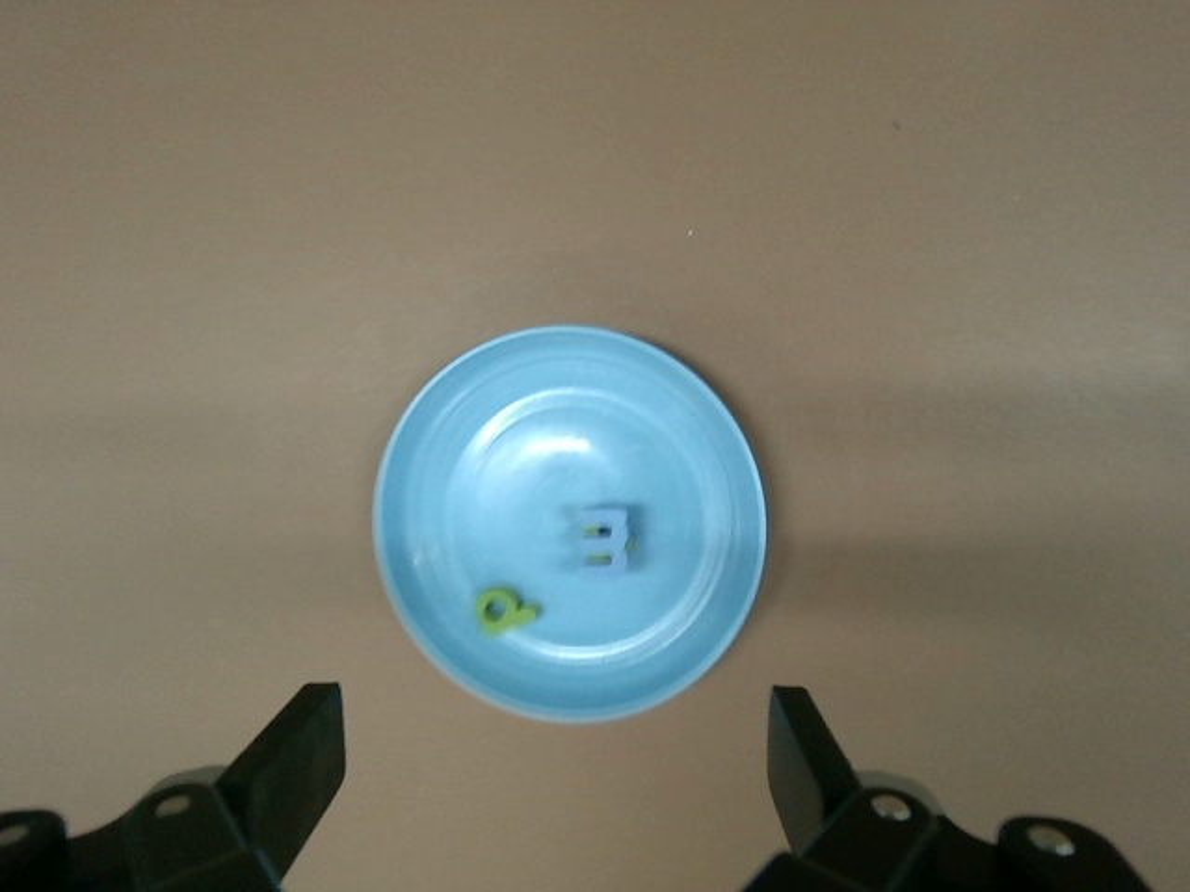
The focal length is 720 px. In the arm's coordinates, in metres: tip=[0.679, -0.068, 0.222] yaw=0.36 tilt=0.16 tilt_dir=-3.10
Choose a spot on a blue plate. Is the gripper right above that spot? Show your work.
Blue plate: at (568, 521)
Spot straight below the gripper: (644, 555)
Offset right in the image: about -0.041 m
Offset up in the image: about 0.019 m
Image right, in the arm's axes = (cos(yaw), sin(yaw)) = (cos(0.36), sin(0.36)) = (0.936, 0.352)
Image up, in the arm's axes = (-sin(yaw), cos(yaw)) = (-0.352, 0.936)
Move = offset right * image right + offset up * image up = -0.041 * (0.936, 0.352) + 0.019 * (-0.352, 0.936) = (-0.045, 0.003) m
Target = tip + move = (0.679, -0.068) + (-0.045, 0.003) = (0.634, -0.065) m
Length of the move = sqrt((-0.045)^2 + 0.003^2) = 0.045 m
Lined up (within 0.02 m)? 0.045 >= 0.02, so no
